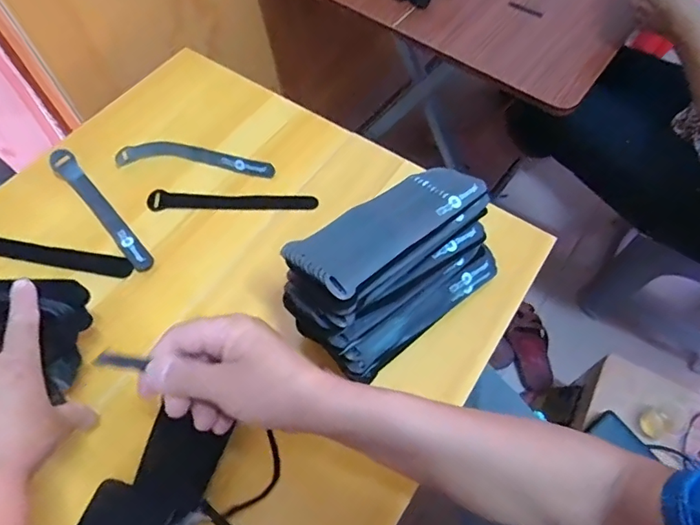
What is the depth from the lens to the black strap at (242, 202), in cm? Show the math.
Edges: (146, 201), (318, 201)
Real span across the line of sight ≈ 20.6 cm
Apparent span = 318 − 146 = 172 px
Focal length ≈ 500 px
Distance = focal length × real span / apparent span = 500 × 20.6 / 172 = 59.9 cm
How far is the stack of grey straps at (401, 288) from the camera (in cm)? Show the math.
Edges: (303, 335), (483, 181)
Real span across the line of sight ≈ 23.2 cm
Apparent span = √((483 − 303)² + (335 − 181)²) = 237 px
Distance = focal length × real span / apparent span = 500 × 23.2 / 237 = 48.9 cm
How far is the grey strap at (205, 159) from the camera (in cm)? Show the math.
Edges: (116, 154), (274, 167)
Real span across the line of sight ≈ 19.5 cm
Apparent span = √((274 − 116)² + (167 − 154)²) = 159 px
Distance = focal length × real span / apparent span = 500 × 19.5 / 159 = 61.3 cm
